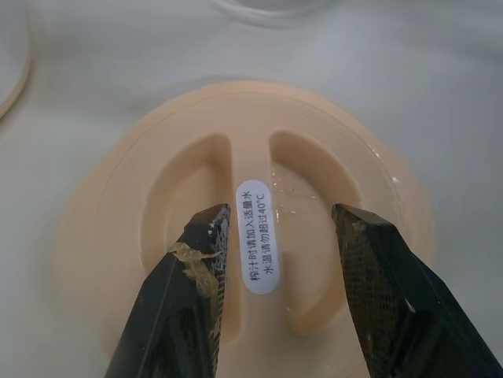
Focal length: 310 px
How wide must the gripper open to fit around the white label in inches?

~0.4 inches.

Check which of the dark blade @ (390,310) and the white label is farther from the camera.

The white label.

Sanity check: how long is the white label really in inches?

~1.5 inches.

